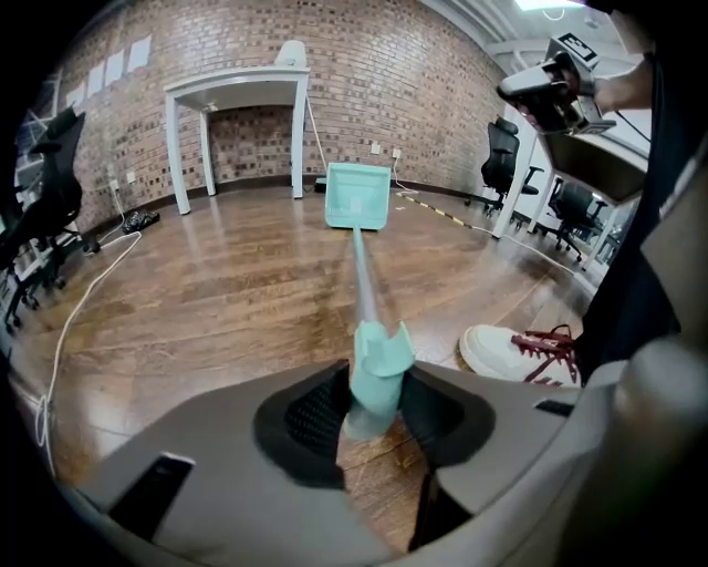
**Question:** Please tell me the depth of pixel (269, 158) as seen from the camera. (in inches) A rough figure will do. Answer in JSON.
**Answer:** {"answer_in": 43}

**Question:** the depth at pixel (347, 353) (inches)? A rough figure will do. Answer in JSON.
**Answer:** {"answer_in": 9}

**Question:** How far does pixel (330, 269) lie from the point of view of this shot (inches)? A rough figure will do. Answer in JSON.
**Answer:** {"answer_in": 15}

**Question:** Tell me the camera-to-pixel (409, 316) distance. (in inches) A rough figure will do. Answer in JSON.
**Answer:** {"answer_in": 12}

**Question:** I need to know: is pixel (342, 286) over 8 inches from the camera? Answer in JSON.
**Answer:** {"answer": true}

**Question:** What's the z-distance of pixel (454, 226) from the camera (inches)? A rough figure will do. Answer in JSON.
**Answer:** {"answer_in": 33}

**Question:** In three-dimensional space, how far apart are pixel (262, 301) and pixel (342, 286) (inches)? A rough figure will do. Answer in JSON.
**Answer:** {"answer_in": 6}

